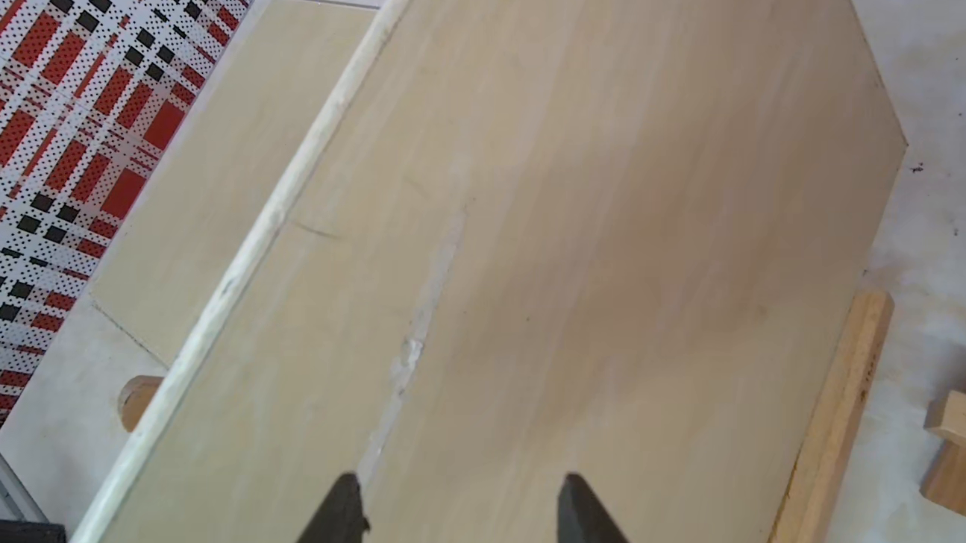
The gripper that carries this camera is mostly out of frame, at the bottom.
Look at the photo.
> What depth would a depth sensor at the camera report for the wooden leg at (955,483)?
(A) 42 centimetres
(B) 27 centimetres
(B) 27 centimetres
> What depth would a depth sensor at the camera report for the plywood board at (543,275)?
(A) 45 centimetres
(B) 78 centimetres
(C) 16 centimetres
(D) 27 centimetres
(C) 16 centimetres
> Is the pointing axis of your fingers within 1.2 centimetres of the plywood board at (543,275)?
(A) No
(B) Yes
(A) No
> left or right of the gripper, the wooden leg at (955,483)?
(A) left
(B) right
(B) right
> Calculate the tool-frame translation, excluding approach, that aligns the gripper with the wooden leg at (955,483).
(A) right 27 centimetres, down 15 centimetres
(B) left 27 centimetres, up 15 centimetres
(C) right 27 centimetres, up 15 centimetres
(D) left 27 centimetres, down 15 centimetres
(A) right 27 centimetres, down 15 centimetres
